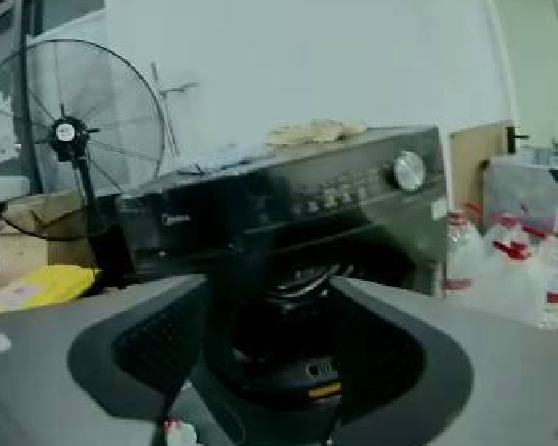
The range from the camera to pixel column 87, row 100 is 28.4 inches.
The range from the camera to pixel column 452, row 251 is 36.5 inches.
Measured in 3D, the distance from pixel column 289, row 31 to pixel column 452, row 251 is 48.1 inches.
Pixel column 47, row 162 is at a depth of 45.1 inches.
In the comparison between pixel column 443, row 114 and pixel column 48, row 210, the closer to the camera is pixel column 48, row 210.
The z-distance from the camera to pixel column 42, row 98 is 25.9 inches.
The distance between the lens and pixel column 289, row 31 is 35.2 inches.
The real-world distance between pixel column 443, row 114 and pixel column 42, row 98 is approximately 79.0 inches.
